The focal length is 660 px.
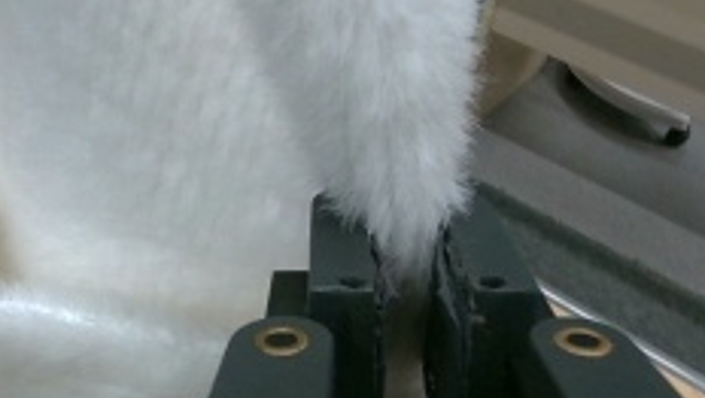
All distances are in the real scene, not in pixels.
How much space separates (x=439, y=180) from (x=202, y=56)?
0.146 ft

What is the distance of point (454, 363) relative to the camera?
8.2 cm

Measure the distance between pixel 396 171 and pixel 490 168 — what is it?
154.5cm

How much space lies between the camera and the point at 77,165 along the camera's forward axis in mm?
141

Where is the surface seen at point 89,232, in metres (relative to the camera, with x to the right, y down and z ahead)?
(-0.060, 0.008, 0.148)

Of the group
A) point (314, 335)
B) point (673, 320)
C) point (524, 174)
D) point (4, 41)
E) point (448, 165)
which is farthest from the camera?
point (524, 174)

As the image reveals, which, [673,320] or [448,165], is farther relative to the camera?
[673,320]

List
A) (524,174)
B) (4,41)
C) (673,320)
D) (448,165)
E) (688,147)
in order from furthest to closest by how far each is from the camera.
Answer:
(688,147) → (524,174) → (673,320) → (4,41) → (448,165)

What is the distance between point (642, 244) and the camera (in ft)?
4.814

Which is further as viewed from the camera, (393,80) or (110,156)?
(110,156)

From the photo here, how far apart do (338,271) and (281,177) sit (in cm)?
3.3

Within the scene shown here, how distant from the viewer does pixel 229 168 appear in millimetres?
119

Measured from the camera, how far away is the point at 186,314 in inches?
5.54

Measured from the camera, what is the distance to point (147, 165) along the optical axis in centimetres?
13.1

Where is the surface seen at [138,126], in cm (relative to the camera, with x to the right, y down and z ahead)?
(-4.1, -1.4, 12.6)

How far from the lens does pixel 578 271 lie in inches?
54.34

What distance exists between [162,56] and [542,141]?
169.4 centimetres

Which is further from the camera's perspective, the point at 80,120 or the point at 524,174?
the point at 524,174

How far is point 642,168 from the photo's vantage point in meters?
1.679

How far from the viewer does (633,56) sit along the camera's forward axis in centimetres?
131.6

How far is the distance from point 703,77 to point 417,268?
53.19 inches

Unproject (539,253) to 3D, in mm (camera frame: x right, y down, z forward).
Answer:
(395, 116, 1407)

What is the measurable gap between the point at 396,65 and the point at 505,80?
178.2cm
